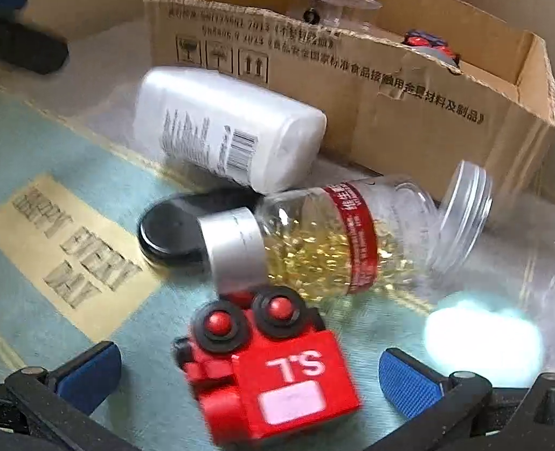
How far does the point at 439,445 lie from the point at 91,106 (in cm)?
29.9

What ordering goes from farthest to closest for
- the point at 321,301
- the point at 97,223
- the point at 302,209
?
1. the point at 97,223
2. the point at 321,301
3. the point at 302,209

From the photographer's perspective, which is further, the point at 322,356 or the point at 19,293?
the point at 19,293

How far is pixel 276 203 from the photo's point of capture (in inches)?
5.98

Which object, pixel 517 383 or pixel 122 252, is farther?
pixel 122 252

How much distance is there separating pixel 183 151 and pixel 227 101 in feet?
0.111

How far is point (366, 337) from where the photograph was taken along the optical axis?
0.163m

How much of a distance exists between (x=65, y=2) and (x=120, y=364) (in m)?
0.427

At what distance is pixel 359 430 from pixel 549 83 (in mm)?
220

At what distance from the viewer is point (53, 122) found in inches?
10.11

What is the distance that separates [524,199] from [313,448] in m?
0.214

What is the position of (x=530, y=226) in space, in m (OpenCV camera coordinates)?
(0.162, -0.002, 0.219)

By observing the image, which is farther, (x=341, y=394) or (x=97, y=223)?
(x=97, y=223)

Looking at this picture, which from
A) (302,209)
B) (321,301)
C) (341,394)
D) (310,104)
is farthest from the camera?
(310,104)

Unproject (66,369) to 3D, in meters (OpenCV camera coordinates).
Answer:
(-0.056, 0.038, 0.092)

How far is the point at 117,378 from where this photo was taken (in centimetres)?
12.4

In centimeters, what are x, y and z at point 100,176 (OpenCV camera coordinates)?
(-10.4, -3.0, 22.0)

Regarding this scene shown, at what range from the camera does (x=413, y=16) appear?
0.367 meters

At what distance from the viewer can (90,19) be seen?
40.8 centimetres

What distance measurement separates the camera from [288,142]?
17.3cm

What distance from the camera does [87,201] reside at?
0.672 ft

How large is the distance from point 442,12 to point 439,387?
0.388m

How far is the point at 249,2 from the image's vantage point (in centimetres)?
31.8
